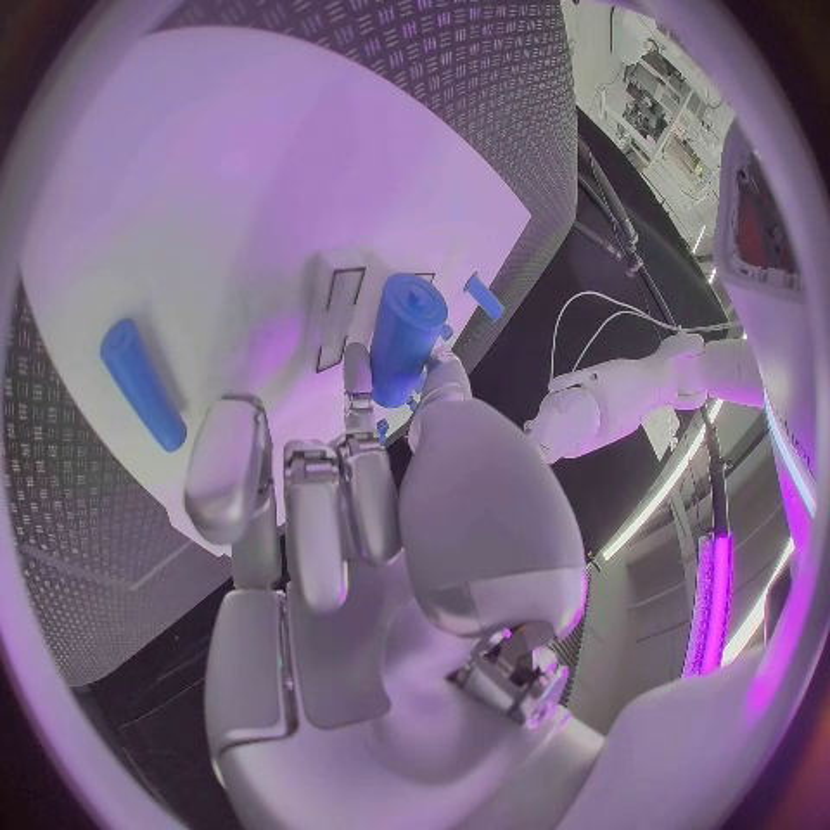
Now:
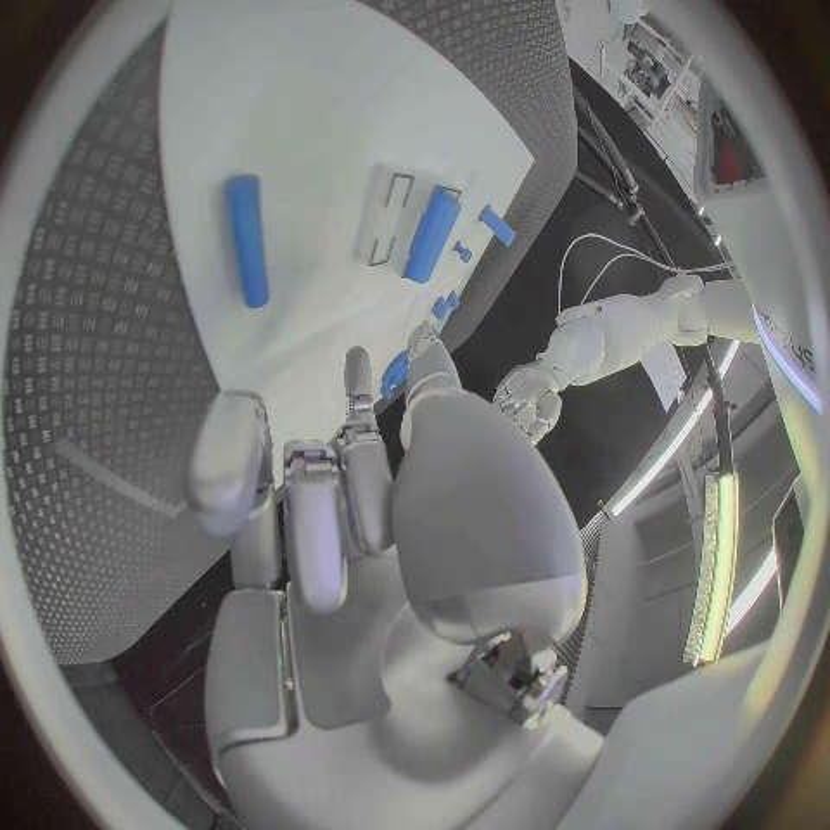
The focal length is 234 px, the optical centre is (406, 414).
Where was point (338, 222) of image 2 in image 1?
[267, 333]
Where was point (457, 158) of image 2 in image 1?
[432, 229]
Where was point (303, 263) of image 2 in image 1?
[230, 383]
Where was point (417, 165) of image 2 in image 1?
[373, 245]
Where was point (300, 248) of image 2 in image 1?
[222, 370]
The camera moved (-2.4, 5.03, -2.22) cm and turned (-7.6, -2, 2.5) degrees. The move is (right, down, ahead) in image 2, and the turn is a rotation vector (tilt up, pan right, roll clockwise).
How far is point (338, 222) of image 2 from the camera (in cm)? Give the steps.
Same point in image 1: (267, 333)
Lens distortion: too large to triangulate
Depth ≈ 11.8 cm
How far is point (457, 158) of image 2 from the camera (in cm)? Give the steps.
Same point in image 1: (432, 229)
Lens distortion: too large to triangulate
Depth ≈ 14.1 cm
